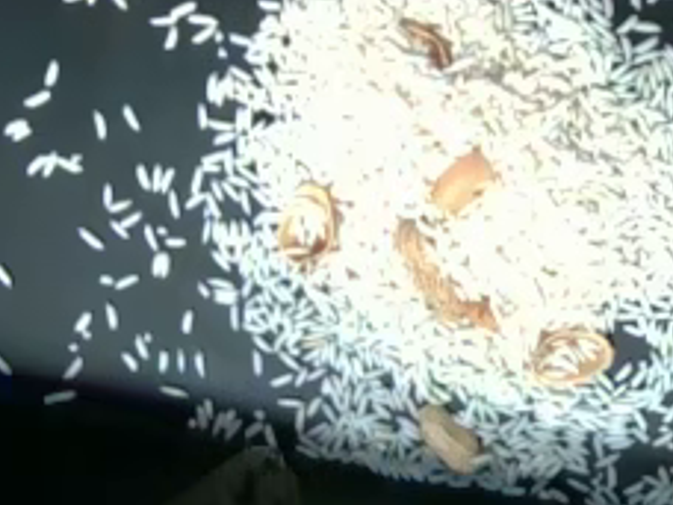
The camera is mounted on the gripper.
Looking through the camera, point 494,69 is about 0.218 meters away.
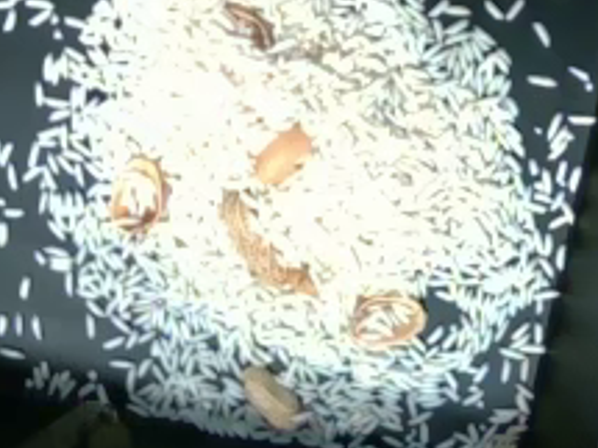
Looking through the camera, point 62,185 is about 0.244 meters away.
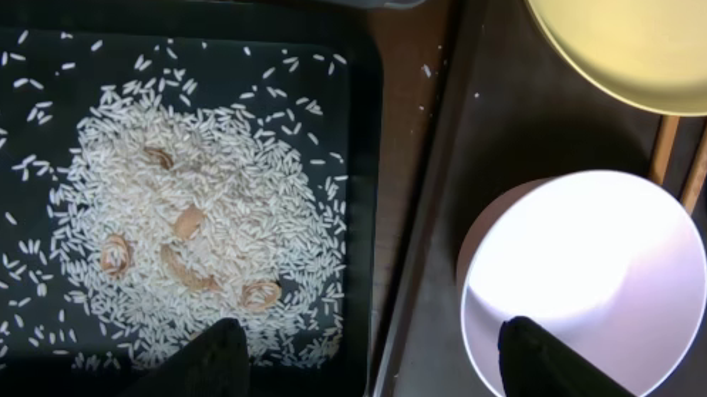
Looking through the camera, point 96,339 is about 0.238 meters away.
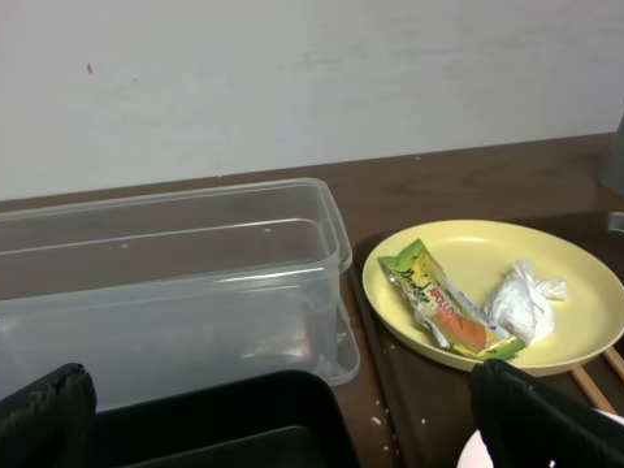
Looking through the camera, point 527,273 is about 0.339 meters away.
